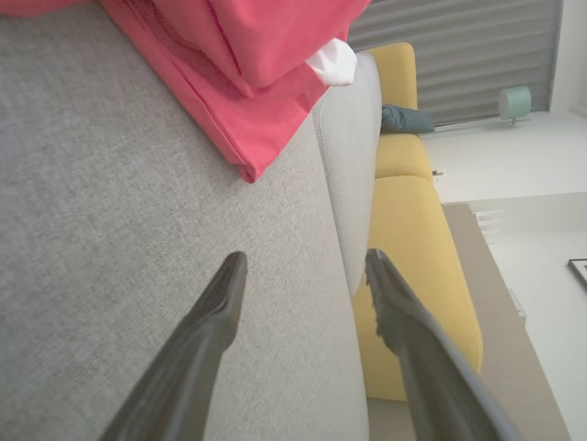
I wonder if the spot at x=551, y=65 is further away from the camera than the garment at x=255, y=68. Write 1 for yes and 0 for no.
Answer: 1
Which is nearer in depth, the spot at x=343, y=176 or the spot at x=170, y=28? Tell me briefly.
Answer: The spot at x=170, y=28.
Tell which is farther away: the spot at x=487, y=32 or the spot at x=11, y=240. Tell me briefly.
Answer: Probably the spot at x=487, y=32.
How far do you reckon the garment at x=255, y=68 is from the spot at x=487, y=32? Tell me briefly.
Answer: They're about 3.899 metres apart.
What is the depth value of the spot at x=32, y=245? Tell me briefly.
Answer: It's about 0.095 metres away.
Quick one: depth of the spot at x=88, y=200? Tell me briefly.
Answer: 0.111 metres or so.
